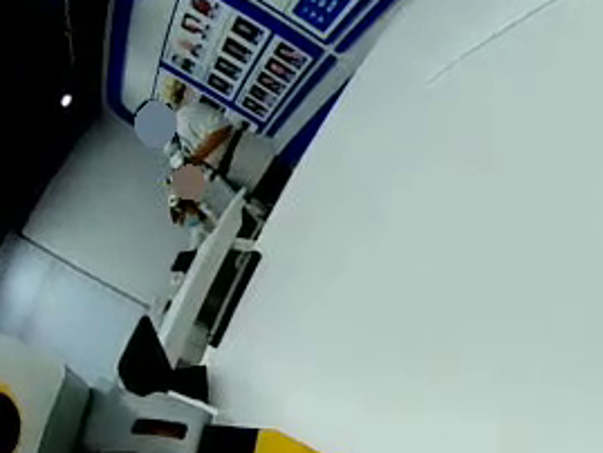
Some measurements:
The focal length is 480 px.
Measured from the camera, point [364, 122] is 59.3 centimeters away.
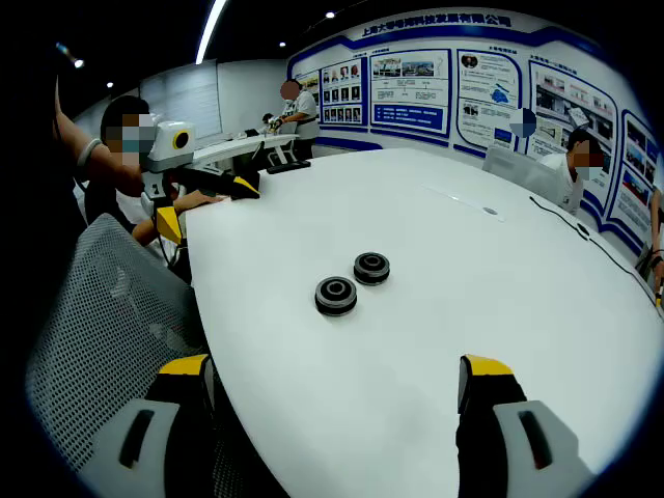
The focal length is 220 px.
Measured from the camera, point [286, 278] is 26.3 centimeters away.
